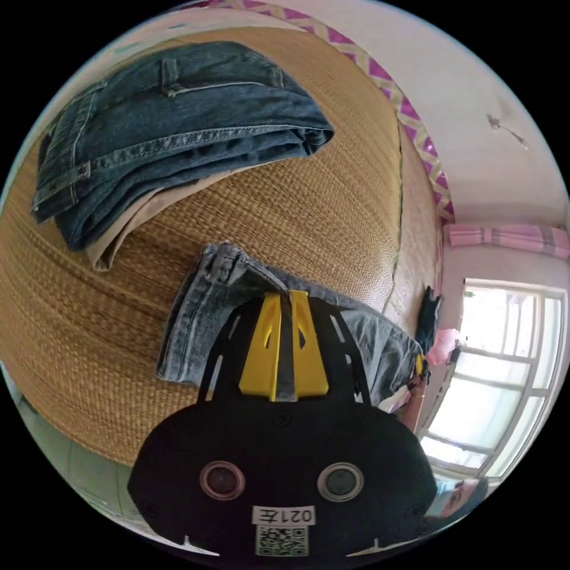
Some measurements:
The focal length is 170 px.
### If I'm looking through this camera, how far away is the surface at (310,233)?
15.7 in.

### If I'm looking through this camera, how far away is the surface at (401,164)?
34.3 in.

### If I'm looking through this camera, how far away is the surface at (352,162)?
19.3 in.

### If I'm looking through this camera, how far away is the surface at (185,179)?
7.8 in.

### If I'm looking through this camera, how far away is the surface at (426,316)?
46.3 in.

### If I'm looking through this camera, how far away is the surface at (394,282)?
29.2 in.

